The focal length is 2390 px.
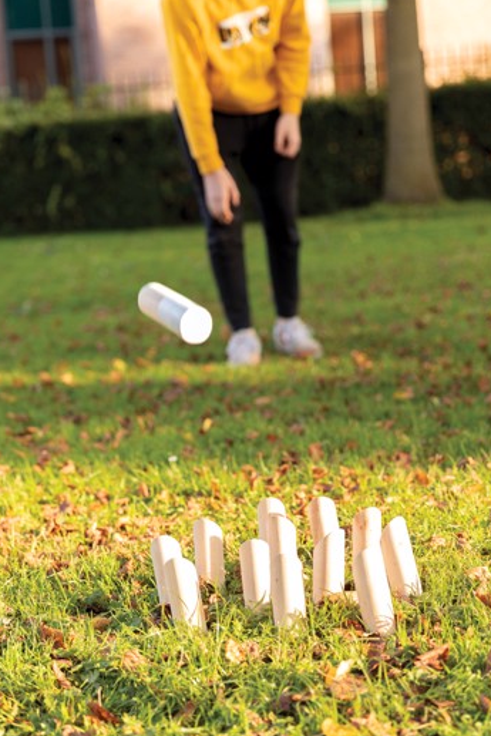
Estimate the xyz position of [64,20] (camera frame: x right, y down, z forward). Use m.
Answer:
(-3.23, -6.21, 42.64)

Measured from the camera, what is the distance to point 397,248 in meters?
21.2

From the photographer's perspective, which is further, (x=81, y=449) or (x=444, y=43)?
(x=444, y=43)

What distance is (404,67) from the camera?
2717 centimetres

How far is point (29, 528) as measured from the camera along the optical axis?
7055 millimetres

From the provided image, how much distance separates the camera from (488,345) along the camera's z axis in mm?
11732

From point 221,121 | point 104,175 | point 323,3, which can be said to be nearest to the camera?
point 221,121

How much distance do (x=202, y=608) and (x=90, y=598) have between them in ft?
2.03

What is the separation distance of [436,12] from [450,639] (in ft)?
126

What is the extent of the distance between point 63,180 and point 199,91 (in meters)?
20.6

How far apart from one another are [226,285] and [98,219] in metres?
20.0

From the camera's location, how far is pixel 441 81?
3095 cm

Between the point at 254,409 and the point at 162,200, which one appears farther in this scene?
the point at 162,200

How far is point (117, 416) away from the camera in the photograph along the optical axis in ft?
32.4

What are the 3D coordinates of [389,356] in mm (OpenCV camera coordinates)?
(695, -55, 11535)

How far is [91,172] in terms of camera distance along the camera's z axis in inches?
1221

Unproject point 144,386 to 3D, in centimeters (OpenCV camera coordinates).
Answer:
(-47, 9, 1100)

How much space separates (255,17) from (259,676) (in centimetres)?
634

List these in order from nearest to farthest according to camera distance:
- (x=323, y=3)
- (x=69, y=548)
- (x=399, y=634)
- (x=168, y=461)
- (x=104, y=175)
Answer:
1. (x=399, y=634)
2. (x=69, y=548)
3. (x=168, y=461)
4. (x=104, y=175)
5. (x=323, y=3)

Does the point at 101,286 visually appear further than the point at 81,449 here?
Yes

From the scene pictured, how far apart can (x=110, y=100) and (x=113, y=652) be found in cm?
2975

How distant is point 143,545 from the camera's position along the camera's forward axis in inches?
259

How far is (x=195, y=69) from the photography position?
419 inches
